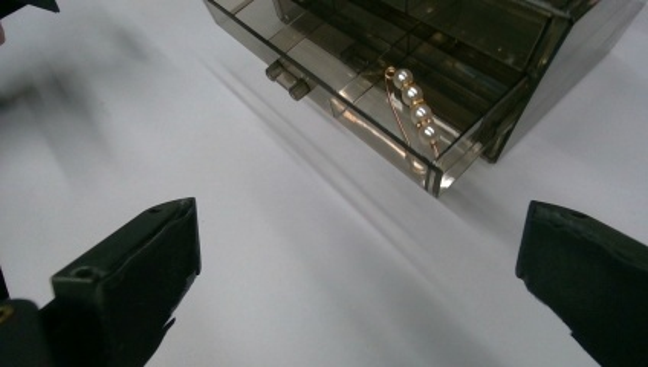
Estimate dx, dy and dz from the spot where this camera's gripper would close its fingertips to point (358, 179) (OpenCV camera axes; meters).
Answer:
(0.014, -0.009, 0.109)

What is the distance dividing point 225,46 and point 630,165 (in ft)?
1.049

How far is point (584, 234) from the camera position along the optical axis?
69mm

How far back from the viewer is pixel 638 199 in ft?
0.606

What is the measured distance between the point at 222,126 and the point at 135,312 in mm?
221

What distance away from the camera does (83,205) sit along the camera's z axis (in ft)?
0.837

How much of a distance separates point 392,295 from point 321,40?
21.8 cm

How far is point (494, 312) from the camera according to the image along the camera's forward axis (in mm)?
171

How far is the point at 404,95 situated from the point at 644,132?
0.489ft

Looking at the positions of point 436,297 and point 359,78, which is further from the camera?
point 359,78

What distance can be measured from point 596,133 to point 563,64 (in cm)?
8.1

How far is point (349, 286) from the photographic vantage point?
0.191 meters

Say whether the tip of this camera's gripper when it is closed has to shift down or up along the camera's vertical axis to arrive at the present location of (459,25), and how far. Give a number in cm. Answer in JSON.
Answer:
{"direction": "up", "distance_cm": 8.5}

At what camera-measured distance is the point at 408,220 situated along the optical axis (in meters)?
0.202

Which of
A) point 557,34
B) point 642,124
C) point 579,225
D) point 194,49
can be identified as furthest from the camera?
point 194,49

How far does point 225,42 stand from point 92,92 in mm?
137

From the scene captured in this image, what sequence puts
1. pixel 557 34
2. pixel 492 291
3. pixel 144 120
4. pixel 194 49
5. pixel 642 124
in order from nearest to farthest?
pixel 557 34 → pixel 492 291 → pixel 642 124 → pixel 144 120 → pixel 194 49

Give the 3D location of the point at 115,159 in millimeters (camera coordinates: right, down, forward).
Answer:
(-171, -19, 271)

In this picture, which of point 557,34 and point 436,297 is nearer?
point 557,34

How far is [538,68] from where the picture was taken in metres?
0.145

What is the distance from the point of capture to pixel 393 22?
0.684ft

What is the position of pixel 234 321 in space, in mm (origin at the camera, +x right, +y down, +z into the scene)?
(-52, 81, 194)

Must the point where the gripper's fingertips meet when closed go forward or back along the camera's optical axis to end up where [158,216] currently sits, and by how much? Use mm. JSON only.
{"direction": "back", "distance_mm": 37}

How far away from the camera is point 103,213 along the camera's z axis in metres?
0.248

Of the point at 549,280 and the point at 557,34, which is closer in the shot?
the point at 549,280

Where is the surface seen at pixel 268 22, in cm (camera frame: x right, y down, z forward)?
(-5.3, -15.4, 31.7)

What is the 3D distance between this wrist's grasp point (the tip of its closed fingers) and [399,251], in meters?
0.096
